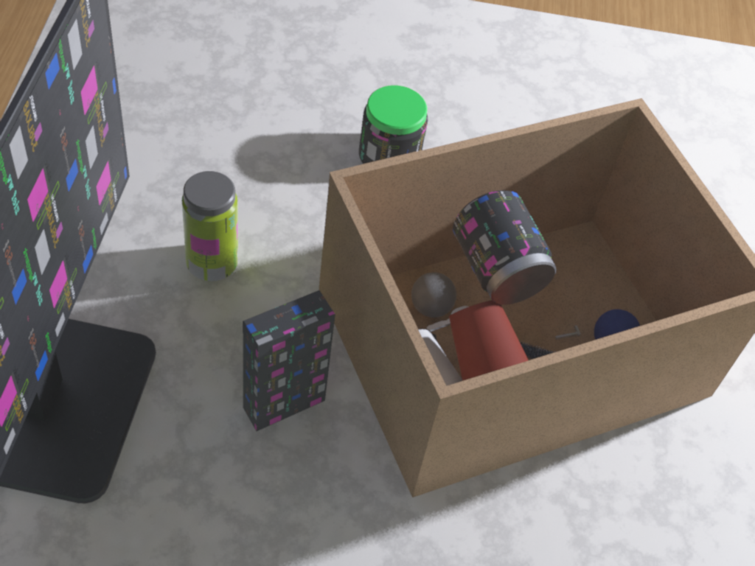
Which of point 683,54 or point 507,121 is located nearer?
point 507,121

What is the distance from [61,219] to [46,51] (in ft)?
0.639

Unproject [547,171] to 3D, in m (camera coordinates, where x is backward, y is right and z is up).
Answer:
(-1.360, 0.208, 0.136)

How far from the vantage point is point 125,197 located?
57.00 inches

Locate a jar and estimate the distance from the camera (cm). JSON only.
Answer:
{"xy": [210, 225], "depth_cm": 128.9}

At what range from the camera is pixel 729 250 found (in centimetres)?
122.9

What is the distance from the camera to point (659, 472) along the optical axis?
128.8 centimetres

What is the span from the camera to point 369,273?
117.2cm

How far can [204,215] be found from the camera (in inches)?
50.29

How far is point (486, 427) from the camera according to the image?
1.160m

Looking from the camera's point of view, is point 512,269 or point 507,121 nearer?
point 512,269

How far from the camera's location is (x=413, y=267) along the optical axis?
55.82 inches

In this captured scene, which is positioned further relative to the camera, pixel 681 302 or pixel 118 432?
pixel 681 302

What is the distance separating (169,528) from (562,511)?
1.422 feet

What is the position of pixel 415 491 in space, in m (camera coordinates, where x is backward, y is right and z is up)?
(-1.227, 0.042, -0.229)

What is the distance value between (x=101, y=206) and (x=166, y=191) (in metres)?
0.219

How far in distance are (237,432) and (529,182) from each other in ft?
1.523

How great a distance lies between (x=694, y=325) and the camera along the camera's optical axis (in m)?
1.158
